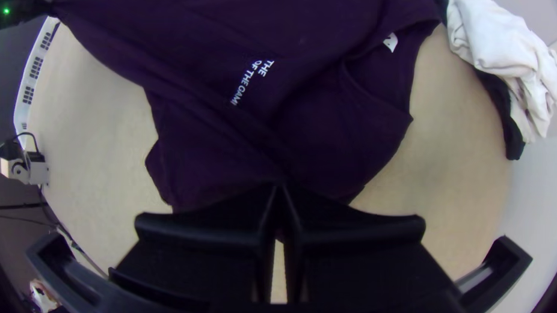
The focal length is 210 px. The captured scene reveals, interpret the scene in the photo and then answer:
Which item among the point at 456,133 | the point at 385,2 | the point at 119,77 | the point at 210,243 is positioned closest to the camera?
the point at 210,243

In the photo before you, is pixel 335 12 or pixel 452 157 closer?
pixel 335 12

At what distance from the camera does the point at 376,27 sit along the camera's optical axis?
0.562ft

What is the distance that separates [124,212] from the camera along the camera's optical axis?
22.5cm

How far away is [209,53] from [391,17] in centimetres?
20.8

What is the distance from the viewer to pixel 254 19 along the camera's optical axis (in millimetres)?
187

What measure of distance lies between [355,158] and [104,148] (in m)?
0.33

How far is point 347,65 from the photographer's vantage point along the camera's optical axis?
0.18 metres

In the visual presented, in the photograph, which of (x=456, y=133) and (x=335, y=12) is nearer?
(x=335, y=12)

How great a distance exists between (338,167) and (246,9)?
0.640 ft

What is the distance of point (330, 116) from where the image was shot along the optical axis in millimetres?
178

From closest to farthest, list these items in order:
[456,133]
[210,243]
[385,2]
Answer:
[210,243] → [385,2] → [456,133]

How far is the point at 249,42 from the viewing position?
0.615 ft

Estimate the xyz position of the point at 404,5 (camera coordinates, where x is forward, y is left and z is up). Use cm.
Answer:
(15.6, -14.7, 17.0)

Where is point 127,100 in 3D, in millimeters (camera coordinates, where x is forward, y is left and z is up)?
(223, 210, 71)

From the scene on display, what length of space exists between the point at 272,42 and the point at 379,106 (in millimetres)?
123

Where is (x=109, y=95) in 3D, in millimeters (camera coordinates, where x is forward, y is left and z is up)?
(225, 258, 82)

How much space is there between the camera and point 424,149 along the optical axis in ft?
0.66

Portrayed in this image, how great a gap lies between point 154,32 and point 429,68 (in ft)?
1.18

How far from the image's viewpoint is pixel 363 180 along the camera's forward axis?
0.17m

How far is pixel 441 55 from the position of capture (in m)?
0.20

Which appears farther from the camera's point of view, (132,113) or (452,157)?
(132,113)

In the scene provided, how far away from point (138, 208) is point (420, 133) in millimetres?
367
